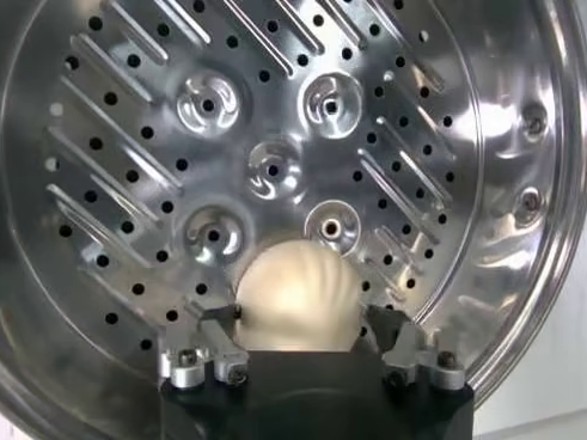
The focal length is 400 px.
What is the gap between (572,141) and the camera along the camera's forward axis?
21.0 cm

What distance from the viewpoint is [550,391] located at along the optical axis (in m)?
0.502

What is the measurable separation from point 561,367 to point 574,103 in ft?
1.416

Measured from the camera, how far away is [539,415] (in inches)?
19.63

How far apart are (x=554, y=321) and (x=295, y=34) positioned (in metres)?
0.469

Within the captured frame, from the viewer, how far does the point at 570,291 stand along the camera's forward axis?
0.491 metres

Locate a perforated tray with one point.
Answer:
(257, 156)

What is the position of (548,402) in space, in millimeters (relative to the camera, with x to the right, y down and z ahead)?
(323, 231, 502)

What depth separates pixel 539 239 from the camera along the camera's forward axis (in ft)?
0.712

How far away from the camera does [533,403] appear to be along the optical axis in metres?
0.496

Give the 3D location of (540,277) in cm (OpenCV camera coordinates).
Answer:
(12.9, 3.0, 20.8)

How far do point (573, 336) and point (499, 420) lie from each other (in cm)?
14.2

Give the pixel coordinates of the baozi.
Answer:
(299,293)

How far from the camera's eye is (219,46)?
0.765 ft

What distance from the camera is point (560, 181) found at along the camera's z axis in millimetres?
214

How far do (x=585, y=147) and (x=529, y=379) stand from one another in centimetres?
39.3
